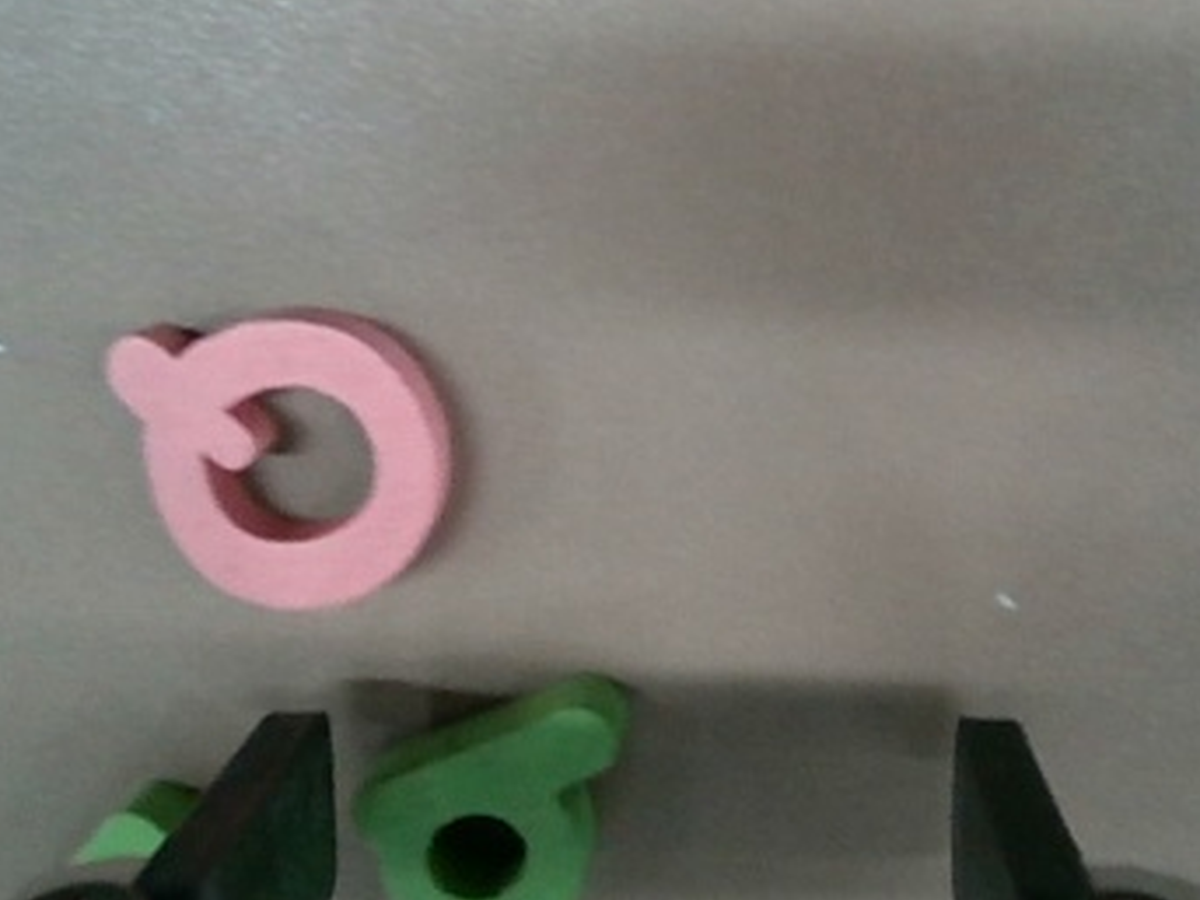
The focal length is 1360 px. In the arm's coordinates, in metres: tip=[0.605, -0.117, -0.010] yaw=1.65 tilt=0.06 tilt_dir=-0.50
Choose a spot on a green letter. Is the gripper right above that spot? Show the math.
Green letter: pixel (491, 814)
Going straight down, the gripper lands at: (639, 818)
Offset right in the image ≈ -0.016 m
Offset up in the image ≈ 0.006 m
Image right, in the arm's axes = (cos(yaw), sin(yaw)) = (cos(1.65), sin(1.65)) = (-0.079, 0.997)
Image up, in the arm's axes = (-sin(yaw), cos(yaw)) = (-0.997, -0.079)
Move = offset right · image right + offset up · image up = -0.016 · (-0.079, 0.997) + 0.006 · (-0.997, -0.079) = (-0.005, -0.016) m
New position = tip + move = (0.605, -0.117) + (-0.005, -0.016) = (0.600, -0.133) m
Distance to move = √((-0.005)² + (-0.016)²) = 0.017 m
Lined up (within 0.02 m)? 0.017 < 0.02, so yes
